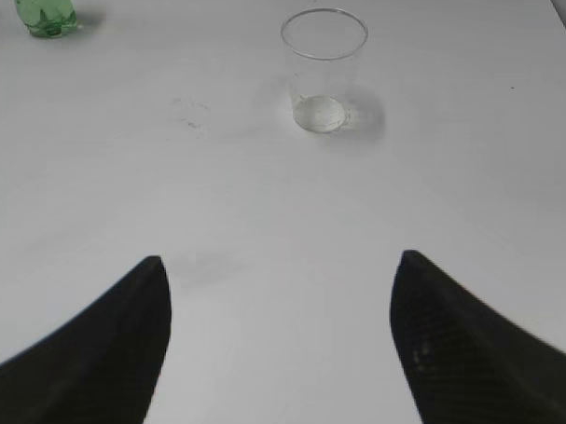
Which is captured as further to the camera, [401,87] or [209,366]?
[401,87]

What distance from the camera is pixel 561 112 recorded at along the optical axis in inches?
17.33

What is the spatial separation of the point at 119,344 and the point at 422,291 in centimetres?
6.3

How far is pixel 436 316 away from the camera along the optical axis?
9.6 centimetres

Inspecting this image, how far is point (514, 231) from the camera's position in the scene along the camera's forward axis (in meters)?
0.369

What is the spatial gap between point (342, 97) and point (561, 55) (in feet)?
0.873

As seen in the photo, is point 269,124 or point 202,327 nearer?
point 202,327

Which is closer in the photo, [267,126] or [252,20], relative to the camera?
[267,126]

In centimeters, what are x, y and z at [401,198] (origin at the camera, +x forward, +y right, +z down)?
(39.1, 10.1, -1.1)

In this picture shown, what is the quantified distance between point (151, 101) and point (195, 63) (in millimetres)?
71

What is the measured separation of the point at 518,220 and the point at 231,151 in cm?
25.5

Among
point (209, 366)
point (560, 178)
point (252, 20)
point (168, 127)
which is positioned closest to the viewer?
point (209, 366)

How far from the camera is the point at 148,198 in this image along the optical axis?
40.2cm

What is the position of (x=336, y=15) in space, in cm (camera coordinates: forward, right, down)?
(40.2, 4.7, -17.5)

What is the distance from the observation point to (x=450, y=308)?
0.091 meters

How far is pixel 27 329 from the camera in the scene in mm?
340

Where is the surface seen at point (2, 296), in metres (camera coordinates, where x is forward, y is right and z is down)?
(0.355, -0.213, 0.064)

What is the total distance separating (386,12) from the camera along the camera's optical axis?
0.547 m

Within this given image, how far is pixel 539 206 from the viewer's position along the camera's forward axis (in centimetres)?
38.1

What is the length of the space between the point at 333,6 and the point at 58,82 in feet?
1.085

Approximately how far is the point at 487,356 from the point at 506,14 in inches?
22.59

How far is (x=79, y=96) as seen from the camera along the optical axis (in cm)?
48.2

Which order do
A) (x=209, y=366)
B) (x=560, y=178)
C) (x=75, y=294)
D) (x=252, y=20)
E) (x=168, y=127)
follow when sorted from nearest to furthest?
(x=209, y=366)
(x=75, y=294)
(x=560, y=178)
(x=168, y=127)
(x=252, y=20)
